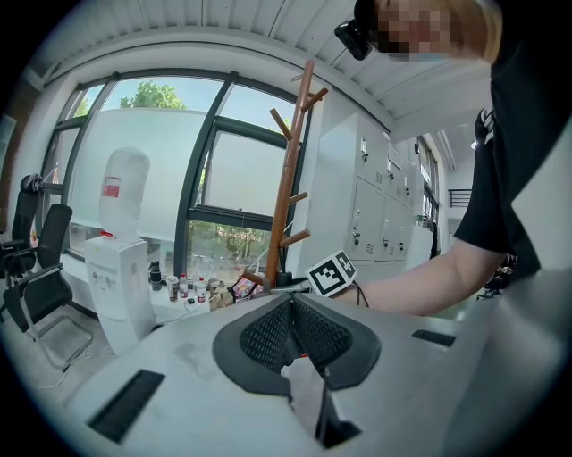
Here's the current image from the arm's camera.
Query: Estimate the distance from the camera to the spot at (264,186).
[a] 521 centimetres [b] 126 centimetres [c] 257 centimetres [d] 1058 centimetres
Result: [b]
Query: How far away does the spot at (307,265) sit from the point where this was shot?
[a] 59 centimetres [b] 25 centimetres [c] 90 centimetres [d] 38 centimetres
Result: [c]
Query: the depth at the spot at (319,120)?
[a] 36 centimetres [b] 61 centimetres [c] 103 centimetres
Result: [c]
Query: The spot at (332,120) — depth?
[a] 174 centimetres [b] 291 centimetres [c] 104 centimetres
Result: [c]
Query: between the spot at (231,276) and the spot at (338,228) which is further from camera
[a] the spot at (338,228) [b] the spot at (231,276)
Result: [b]
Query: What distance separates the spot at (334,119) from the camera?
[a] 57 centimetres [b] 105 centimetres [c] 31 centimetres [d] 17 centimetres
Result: [b]
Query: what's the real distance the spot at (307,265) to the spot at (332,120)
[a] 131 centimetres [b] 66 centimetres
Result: [a]
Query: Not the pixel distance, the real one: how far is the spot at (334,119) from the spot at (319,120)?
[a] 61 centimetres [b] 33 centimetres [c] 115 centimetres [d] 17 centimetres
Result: [d]
